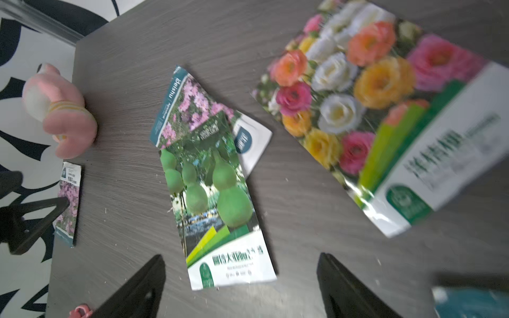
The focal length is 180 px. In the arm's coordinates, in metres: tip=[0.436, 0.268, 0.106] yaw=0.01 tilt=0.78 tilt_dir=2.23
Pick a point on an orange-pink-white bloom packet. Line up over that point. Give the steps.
Orange-pink-white bloom packet: at (371, 110)
Where the gripper would land: (293, 229)
Gap right in the image: about 0.067 m
Gap up in the image: about 0.093 m
Image right, in the arm's axes = (cos(yaw), sin(yaw)) = (cos(0.01), sin(0.01)) = (1.000, 0.010)
Image up, in the arm's axes = (-sin(yaw), cos(yaw)) = (-0.010, 1.000)
Move = gap right * image right + gap up * image up = 0.067 * (1.000, 0.010) + 0.093 * (-0.010, 1.000) = (0.066, 0.094) m
New position = tip + move = (0.436, 0.268) + (0.066, 0.094) = (0.502, 0.362) m
Length of the move = sqrt(0.066^2 + 0.094^2) = 0.115 m
Lined up before the move (within 0.02 m)? 0.115 >= 0.02, so no
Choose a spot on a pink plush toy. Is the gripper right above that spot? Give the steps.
Pink plush toy: at (60, 110)
Where the gripper would land: (293, 229)
Gap right in the image: about -0.391 m
Gap up in the image: about 0.161 m
Image right, in the arm's axes = (cos(yaw), sin(yaw)) = (cos(0.01), sin(0.01)) = (1.000, 0.010)
Image up, in the arm's axes = (-sin(yaw), cos(yaw)) = (-0.010, 1.000)
Move = gap right * image right + gap up * image up = -0.391 * (1.000, 0.010) + 0.161 * (-0.010, 1.000) = (-0.393, 0.157) m
New position = tip + move = (0.436, 0.268) + (-0.393, 0.157) = (0.043, 0.425) m
Length of the move = sqrt((-0.393)^2 + 0.157^2) = 0.423 m
Lined up (within 0.02 m)? 0.423 >= 0.02, so no
